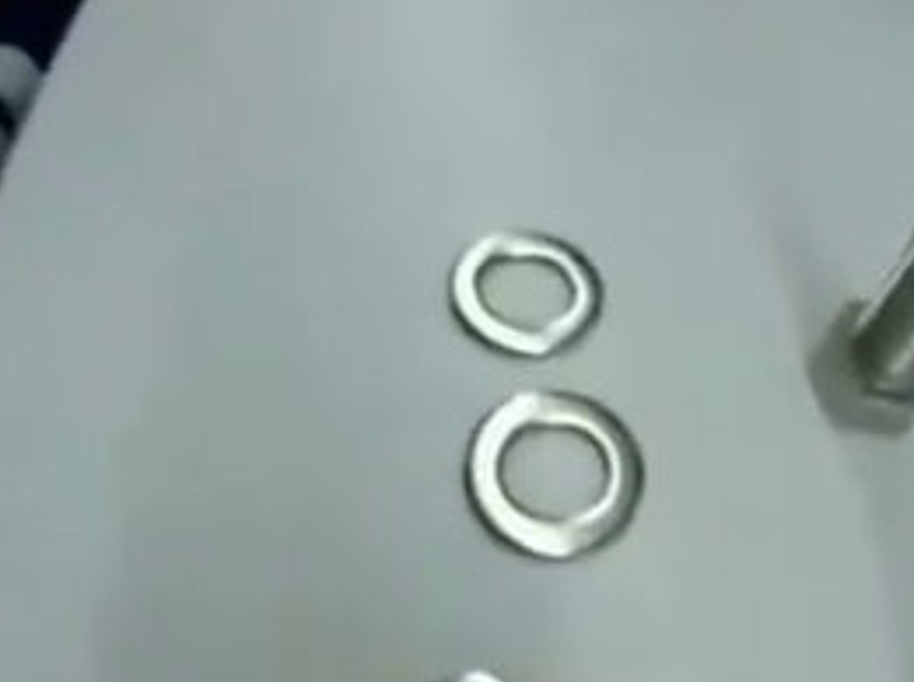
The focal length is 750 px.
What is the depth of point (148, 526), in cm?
14.4
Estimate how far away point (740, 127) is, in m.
0.21
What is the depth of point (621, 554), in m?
0.14
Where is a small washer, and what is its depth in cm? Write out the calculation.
Location: (509, 246)
Edges: (452, 282), (597, 306)
Apparent size = √((597 - 452)² + (306 - 282)²) = 147 px
Physical size ≈ 3.5 cm
Distance = focal length × physical size / apparent size = 750 × 3.5 / 147 = 17.9 cm
